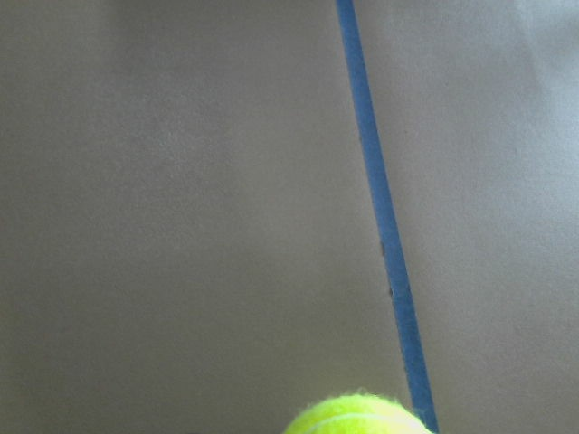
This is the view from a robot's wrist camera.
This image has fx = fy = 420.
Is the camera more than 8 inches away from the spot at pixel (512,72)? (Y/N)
Y
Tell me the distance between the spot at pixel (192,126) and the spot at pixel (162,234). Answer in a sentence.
The estimated distance from the spot at pixel (162,234) to the spot at pixel (192,126) is 2.0 inches.
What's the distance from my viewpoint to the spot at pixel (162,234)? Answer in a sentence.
The range from the camera to the spot at pixel (162,234) is 6.9 inches.
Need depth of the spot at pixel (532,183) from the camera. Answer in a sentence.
The distance between the lens and the spot at pixel (532,183) is 8.9 inches.
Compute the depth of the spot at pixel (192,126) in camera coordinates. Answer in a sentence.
The camera sees the spot at pixel (192,126) at a depth of 7.5 inches.
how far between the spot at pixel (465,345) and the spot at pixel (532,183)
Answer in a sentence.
The spot at pixel (465,345) and the spot at pixel (532,183) sit about 3.9 inches from each other.
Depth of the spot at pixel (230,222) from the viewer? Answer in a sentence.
Looking through the camera, the spot at pixel (230,222) is about 7.2 inches away.
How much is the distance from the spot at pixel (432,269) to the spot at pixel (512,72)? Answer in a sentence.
Measured point to point, the spot at pixel (432,269) and the spot at pixel (512,72) are 5.2 inches apart.
